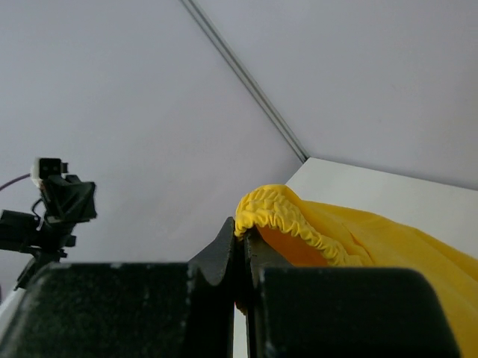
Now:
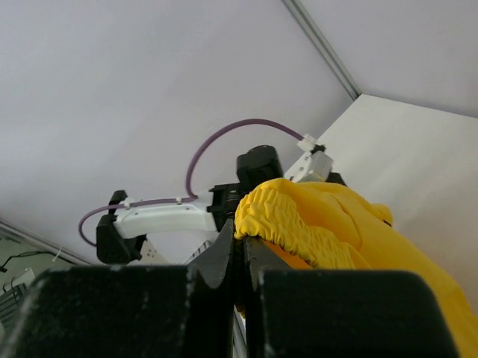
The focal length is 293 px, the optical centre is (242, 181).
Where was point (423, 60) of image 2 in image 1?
[357, 126]
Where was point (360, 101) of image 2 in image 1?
[309, 163]
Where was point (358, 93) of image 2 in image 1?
[306, 157]
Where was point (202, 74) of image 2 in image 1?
[164, 135]
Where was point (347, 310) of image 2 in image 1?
on the gripper
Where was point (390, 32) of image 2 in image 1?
[329, 104]
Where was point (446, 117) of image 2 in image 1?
[381, 174]
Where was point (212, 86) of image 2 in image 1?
[173, 146]
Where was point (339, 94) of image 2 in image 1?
[289, 156]
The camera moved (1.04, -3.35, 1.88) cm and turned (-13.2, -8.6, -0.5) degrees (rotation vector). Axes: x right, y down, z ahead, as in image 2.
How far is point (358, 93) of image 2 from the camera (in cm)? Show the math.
Same point in image 1: (306, 157)
Lens distortion: small
With the camera's turn undone = (306, 157) rotated by (13.2, 8.6, 0.5) degrees = (359, 84)
Disparity in y = 84 - 93 = -9 px, too small to triangulate
Depth ~ 93.5 cm
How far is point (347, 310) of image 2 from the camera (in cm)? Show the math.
Same point in image 1: it moves with the camera, so can't triangulate
Depth ~ 3.1 cm
